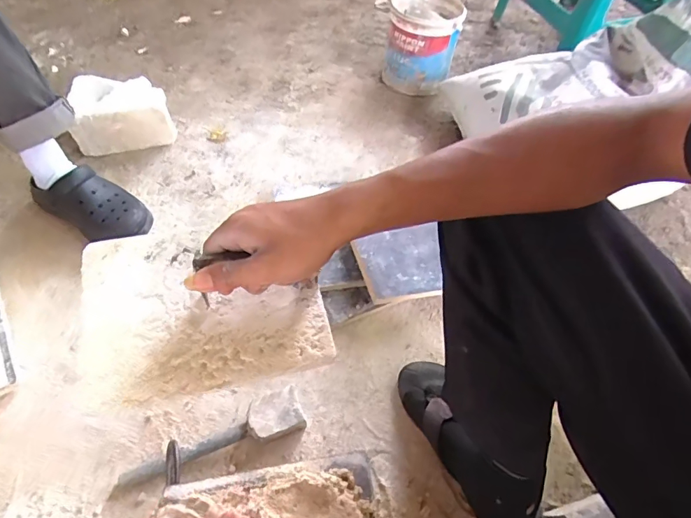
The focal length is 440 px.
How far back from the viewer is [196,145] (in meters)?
0.96

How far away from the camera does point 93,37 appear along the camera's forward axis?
1.20 m

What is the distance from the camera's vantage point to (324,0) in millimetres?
1380

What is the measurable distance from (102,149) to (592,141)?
0.92m

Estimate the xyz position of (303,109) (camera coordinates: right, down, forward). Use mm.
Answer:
(-106, -372, 1086)

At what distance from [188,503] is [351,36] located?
124.8 centimetres

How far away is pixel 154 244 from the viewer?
0.42 metres

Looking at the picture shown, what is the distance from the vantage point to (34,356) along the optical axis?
66.5cm

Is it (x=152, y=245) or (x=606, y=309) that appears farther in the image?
(x=152, y=245)

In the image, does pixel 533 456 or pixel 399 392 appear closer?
pixel 533 456

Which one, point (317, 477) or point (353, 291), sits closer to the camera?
point (317, 477)

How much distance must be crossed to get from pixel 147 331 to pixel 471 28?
4.559 feet

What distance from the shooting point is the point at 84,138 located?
2.890 ft

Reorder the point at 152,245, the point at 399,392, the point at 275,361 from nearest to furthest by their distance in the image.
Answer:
1. the point at 275,361
2. the point at 152,245
3. the point at 399,392

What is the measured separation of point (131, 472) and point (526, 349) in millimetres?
535

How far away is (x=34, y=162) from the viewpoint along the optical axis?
28.89 inches

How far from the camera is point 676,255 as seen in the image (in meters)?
0.89

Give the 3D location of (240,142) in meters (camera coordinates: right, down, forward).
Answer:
(-0.236, -0.259, 0.974)

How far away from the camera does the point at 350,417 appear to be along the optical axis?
2.183 ft

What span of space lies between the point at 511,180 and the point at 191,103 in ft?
3.00

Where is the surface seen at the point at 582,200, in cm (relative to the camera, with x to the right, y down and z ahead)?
(19.1, -4.7, 35.4)

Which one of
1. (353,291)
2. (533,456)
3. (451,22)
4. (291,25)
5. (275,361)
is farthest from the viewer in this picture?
(291,25)

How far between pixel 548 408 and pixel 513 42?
1276mm
